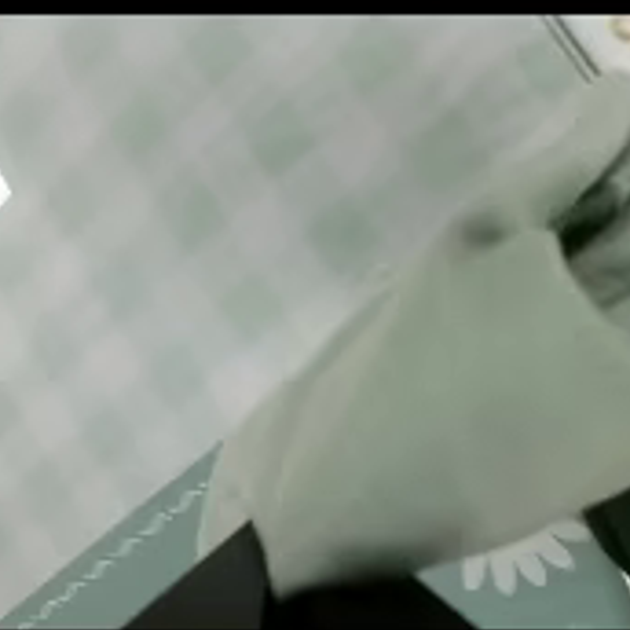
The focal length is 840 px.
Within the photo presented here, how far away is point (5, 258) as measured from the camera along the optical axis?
2.193 feet

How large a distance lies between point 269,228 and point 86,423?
218 millimetres

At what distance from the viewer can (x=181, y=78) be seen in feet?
1.960

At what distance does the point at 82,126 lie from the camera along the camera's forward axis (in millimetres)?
632

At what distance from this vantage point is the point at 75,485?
0.656 m

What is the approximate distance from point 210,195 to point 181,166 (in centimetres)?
3.2

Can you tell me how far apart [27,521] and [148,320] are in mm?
210

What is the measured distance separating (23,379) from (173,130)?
0.782ft

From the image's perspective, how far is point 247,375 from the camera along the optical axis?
23.25 inches

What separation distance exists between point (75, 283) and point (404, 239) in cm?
26.5

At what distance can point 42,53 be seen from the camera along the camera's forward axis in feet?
2.106

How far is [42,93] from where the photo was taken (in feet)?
2.112

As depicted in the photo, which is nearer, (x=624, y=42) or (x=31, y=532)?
(x=624, y=42)

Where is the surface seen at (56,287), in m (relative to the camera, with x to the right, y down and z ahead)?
(-0.202, -0.022, 0.653)

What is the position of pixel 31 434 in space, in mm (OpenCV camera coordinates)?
(-231, 97, 673)

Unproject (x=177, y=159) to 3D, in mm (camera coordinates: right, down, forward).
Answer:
(-98, -111, 602)

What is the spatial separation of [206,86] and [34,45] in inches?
6.08

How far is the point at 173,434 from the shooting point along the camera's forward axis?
2.027 ft

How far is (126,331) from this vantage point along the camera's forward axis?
0.630 m
